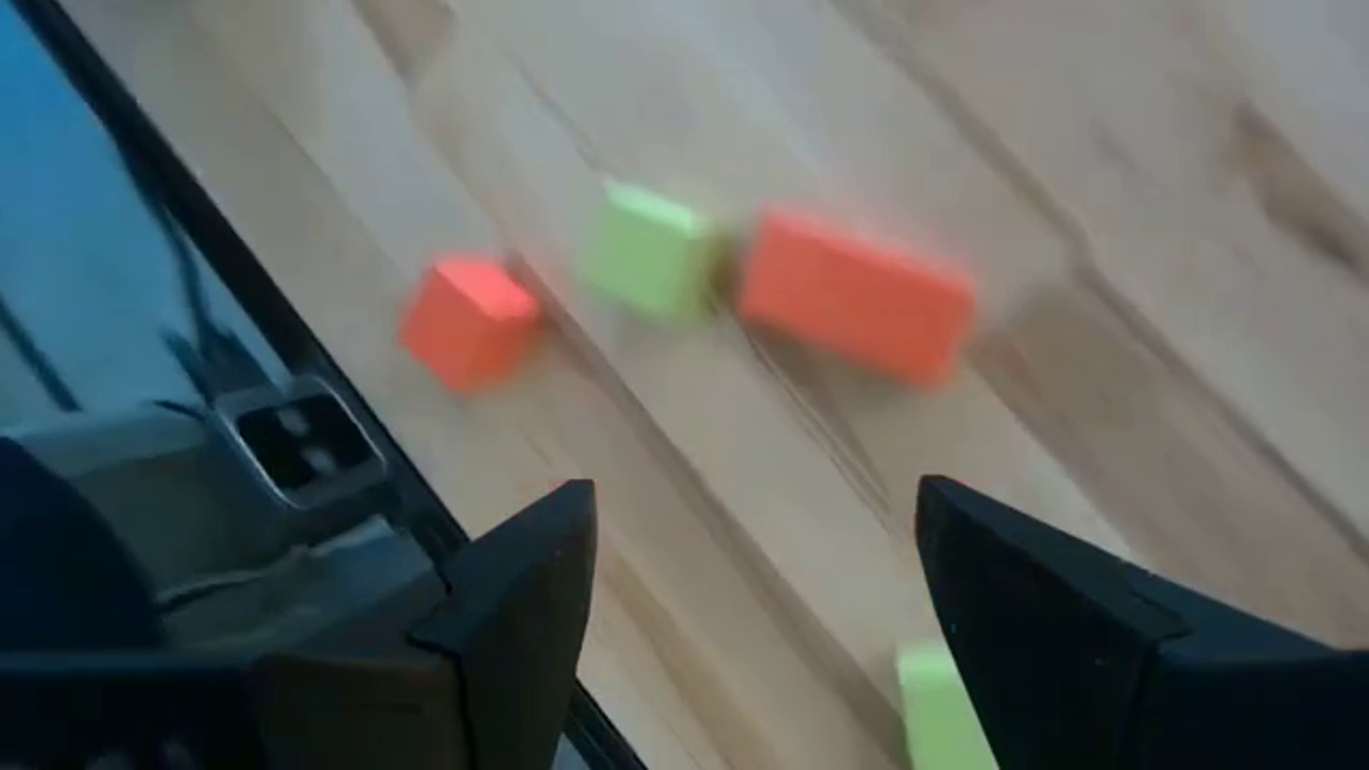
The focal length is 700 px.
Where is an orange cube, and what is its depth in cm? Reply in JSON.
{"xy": [467, 321], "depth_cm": 21.7}
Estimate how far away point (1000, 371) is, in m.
0.19
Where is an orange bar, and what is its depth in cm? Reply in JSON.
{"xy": [856, 296], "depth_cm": 18.9}
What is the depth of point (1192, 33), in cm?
16.6
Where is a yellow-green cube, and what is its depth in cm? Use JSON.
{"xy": [649, 251], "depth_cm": 19.2}
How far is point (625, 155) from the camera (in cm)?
22.0
